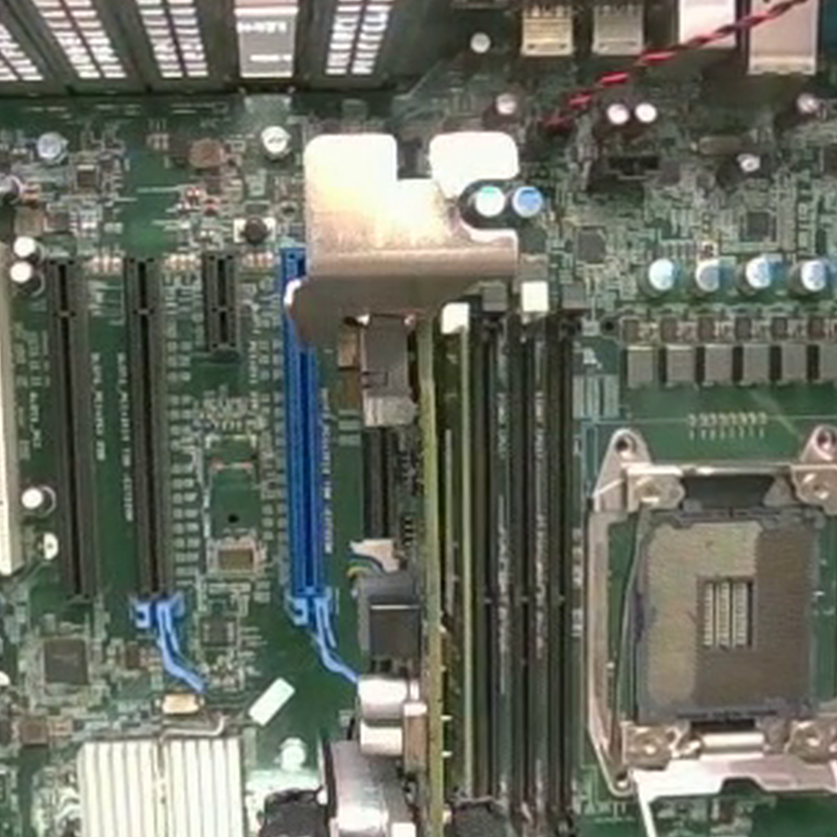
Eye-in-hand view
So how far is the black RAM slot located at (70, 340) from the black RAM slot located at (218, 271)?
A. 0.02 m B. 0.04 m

B

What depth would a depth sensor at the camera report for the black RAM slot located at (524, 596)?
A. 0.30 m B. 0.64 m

A

